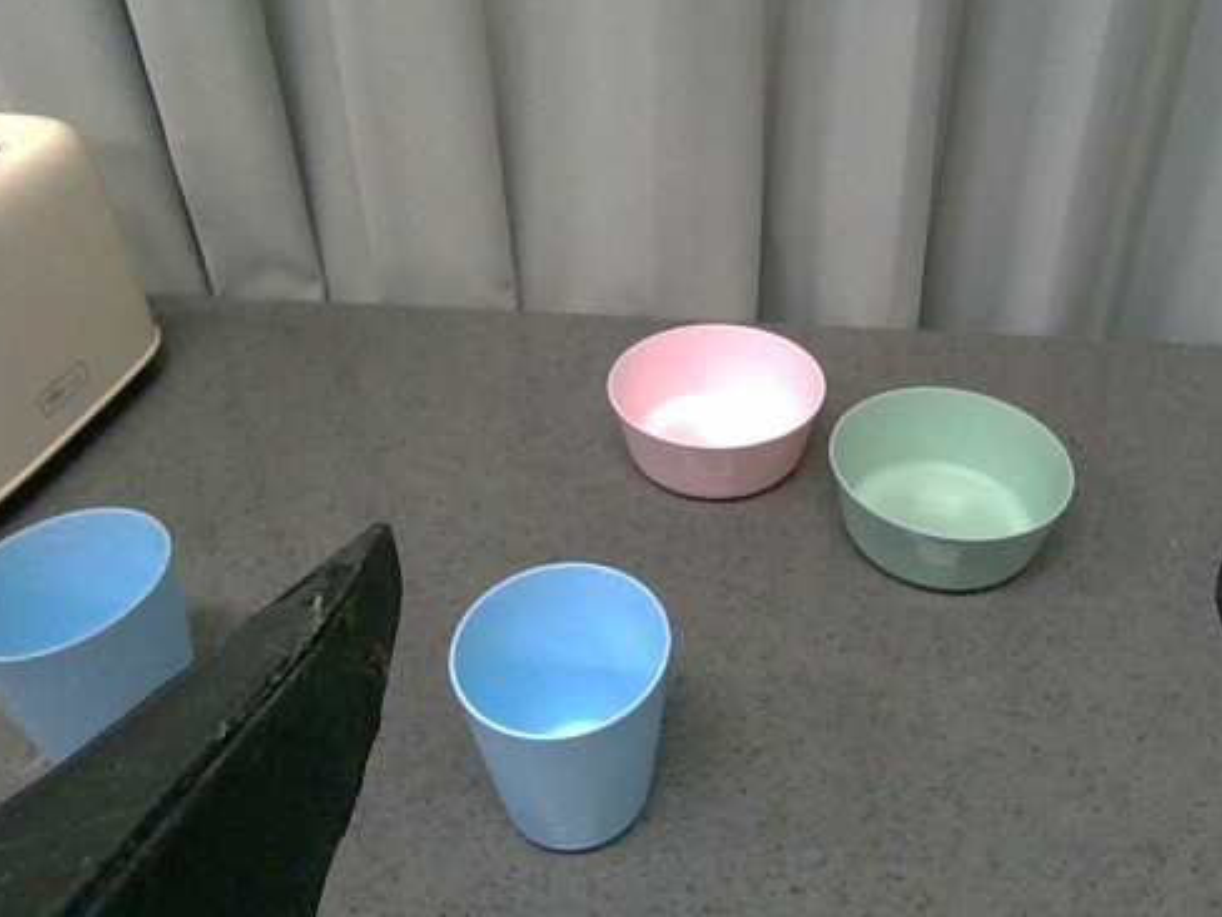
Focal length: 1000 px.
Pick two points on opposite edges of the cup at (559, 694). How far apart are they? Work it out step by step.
Real span: about 10.0 cm
Endpoints: (559, 564), (559, 850)
Span in the image = 850 - 564 = 286 px
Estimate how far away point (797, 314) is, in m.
0.73
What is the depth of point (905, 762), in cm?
39.6
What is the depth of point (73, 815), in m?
0.06
